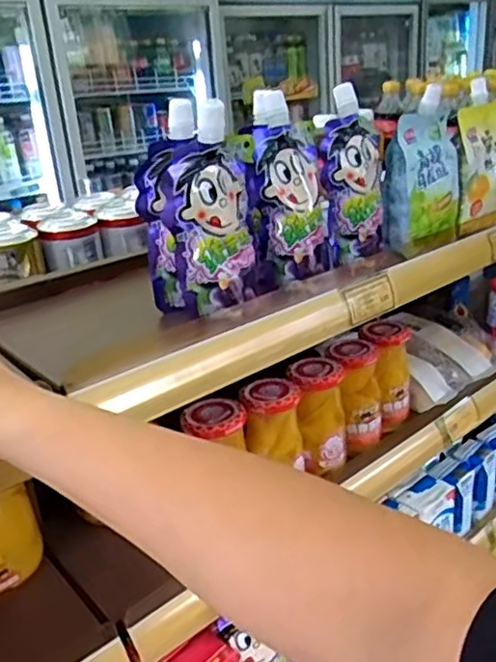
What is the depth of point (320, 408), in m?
0.635
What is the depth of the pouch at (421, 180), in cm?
65.1
